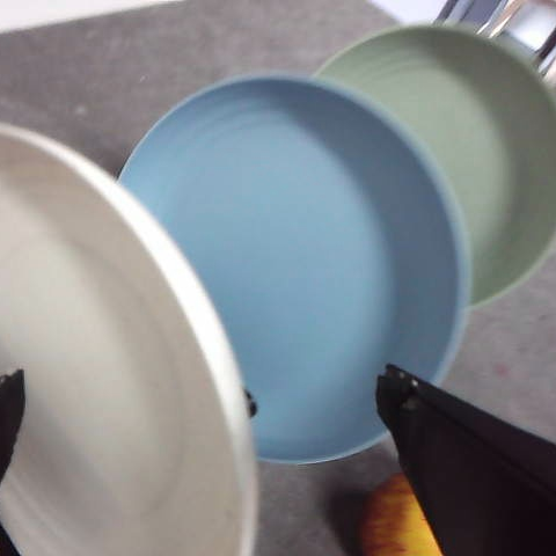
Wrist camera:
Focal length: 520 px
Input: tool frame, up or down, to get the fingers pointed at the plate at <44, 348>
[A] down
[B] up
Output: [A]
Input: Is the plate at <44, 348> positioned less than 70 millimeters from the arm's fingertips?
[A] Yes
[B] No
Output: [B]
